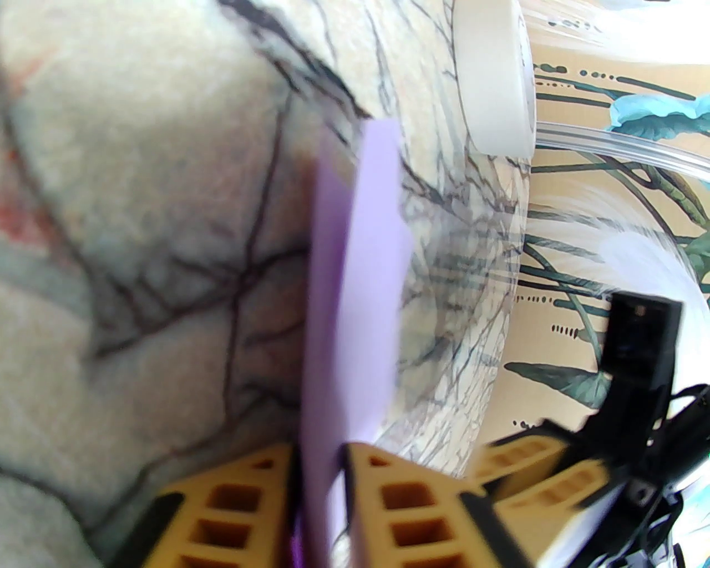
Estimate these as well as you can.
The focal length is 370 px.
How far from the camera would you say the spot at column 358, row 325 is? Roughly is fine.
109 millimetres
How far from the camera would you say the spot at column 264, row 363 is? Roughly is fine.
87 millimetres
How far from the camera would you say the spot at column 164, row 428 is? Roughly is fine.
65 millimetres
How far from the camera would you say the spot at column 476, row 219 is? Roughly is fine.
231 millimetres
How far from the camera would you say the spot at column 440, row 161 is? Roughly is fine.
160 millimetres
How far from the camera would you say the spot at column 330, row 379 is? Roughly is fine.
97 millimetres
